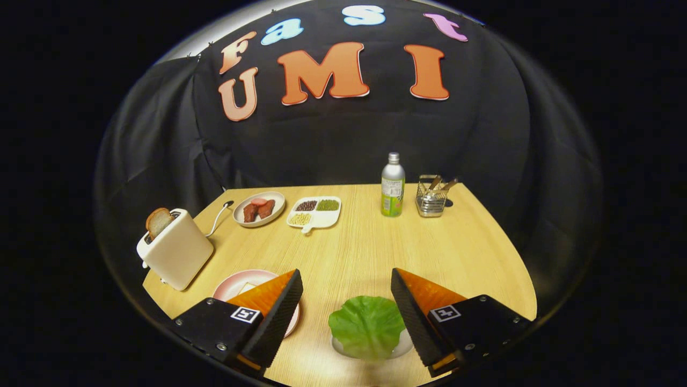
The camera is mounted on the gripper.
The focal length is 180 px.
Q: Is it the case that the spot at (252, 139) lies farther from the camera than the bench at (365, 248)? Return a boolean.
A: True
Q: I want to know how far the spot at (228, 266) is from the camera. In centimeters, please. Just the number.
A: 34.7
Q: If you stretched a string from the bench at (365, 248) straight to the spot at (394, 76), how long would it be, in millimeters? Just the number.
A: 693
